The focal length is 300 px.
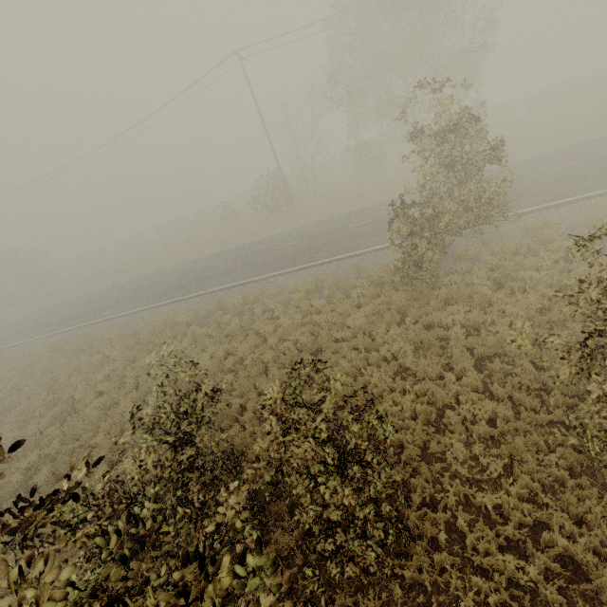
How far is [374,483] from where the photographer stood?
4.51m

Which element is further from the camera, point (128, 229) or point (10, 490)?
point (128, 229)

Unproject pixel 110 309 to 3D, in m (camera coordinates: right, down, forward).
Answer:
(-14.18, 0.45, 22.30)

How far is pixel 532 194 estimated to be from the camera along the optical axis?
13.8m

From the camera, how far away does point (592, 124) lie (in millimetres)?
17938

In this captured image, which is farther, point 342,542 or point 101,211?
point 101,211

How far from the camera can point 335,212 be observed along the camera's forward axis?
22.7 m

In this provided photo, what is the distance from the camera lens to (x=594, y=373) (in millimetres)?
3988

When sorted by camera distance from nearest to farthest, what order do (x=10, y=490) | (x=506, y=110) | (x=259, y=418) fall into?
(x=259, y=418), (x=10, y=490), (x=506, y=110)

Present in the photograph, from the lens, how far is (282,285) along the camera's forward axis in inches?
625

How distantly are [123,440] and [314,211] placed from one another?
22.7 m

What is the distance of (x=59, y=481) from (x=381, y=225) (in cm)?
1761

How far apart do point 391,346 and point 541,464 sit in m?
4.58

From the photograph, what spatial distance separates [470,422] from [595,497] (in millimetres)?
2242

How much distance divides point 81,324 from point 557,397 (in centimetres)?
2659

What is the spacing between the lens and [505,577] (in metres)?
4.68

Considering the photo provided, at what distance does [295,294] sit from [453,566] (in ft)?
33.2

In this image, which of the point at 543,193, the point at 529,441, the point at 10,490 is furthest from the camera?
the point at 543,193

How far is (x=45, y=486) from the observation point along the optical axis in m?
9.82

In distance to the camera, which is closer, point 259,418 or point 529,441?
point 529,441

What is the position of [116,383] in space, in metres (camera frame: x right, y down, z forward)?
(-8.28, 3.54, 13.41)

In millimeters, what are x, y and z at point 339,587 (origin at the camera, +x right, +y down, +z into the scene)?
(636, 5082, 5430)
